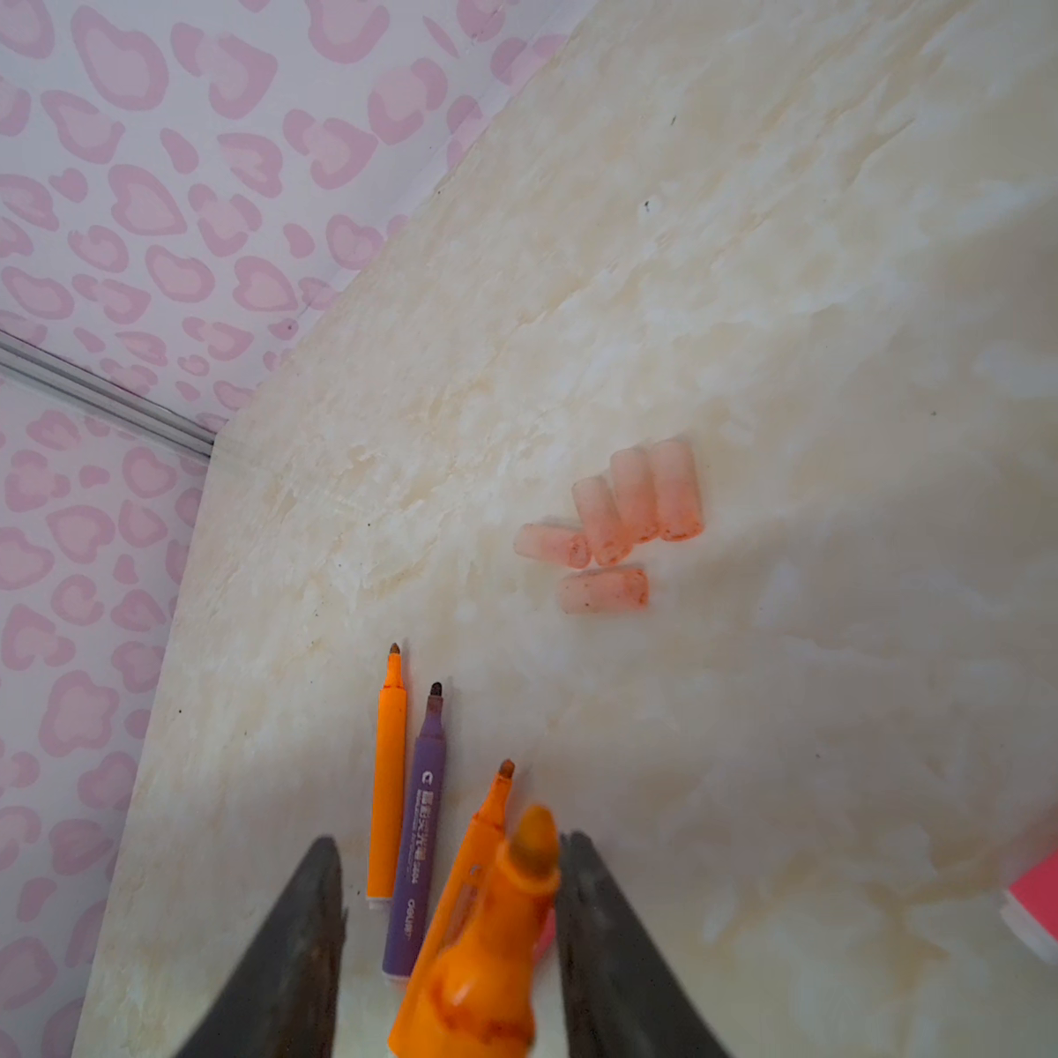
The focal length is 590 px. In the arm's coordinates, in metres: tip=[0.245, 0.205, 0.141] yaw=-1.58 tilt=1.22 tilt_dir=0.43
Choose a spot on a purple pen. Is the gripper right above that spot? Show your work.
Purple pen: pixel (410, 897)
Going straight down, the gripper lands at: (796, 887)
Gap right in the picture ≈ -0.161 m
Gap up in the picture ≈ 0.002 m
Picture right, in the arm's axes = (cos(yaw), sin(yaw)) = (cos(-1.58), sin(-1.58)) = (-0.009, -1.000)
Picture up, in the arm's axes = (-sin(yaw), cos(yaw)) = (1.000, -0.009)
Move = gap right × picture right + gap up × picture up = -0.161 × (-0.009, -1.000) + 0.002 × (1.000, -0.009) = (0.003, 0.161) m
Goal = tip + move = (0.245, 0.205) + (0.003, 0.161) = (0.248, 0.366) m
Length of the move = √(0.003² + 0.161²) = 0.161 m
Lined up (within 0.02 m)? 0.161 ≥ 0.02, so no
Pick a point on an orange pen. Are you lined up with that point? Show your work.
Orange pen: pixel (392, 699)
Going straight down, the gripper lands at: (796, 887)
Gap right in the picture ≈ -0.178 m
Gap up in the picture ≈ 0.089 m
Picture right, in the arm's axes = (cos(yaw), sin(yaw)) = (cos(-1.58), sin(-1.58)) = (-0.009, -1.000)
Picture up, in the arm's axes = (-sin(yaw), cos(yaw)) = (1.000, -0.009)
Move = gap right × picture right + gap up × picture up = -0.178 × (-0.009, -1.000) + 0.089 × (1.000, -0.009) = (0.091, 0.177) m
Goal = tip + move = (0.245, 0.205) + (0.091, 0.177) = (0.336, 0.382) m
Length of the move = √(0.091² + 0.177²) = 0.199 m
Lined up (within 0.02 m)? 0.199 ≥ 0.02, so no
